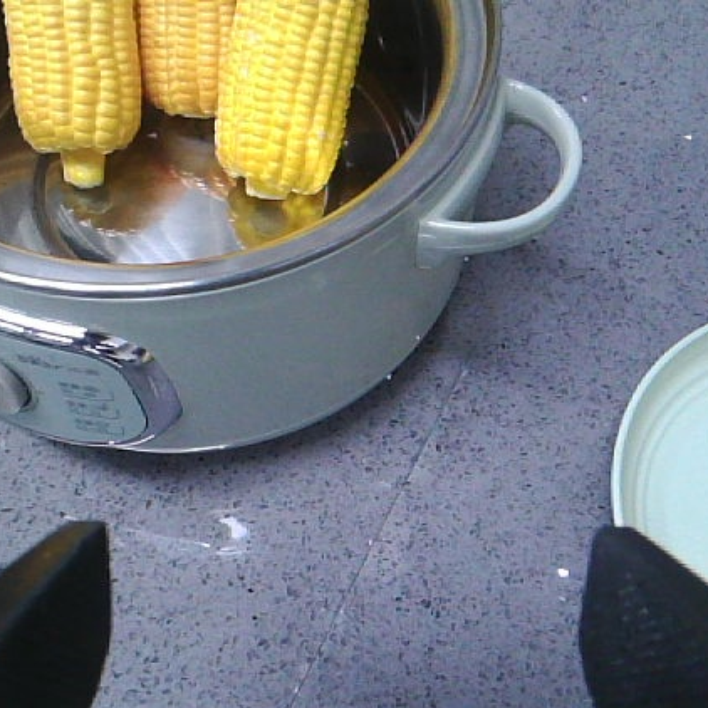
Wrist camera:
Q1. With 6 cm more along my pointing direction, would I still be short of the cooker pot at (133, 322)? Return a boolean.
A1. true

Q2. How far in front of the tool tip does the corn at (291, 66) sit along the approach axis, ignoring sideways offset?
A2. 22.4 cm

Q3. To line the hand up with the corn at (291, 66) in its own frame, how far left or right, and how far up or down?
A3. 2.3 cm left, 6.8 cm up

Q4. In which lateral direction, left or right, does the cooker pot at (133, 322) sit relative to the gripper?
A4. left

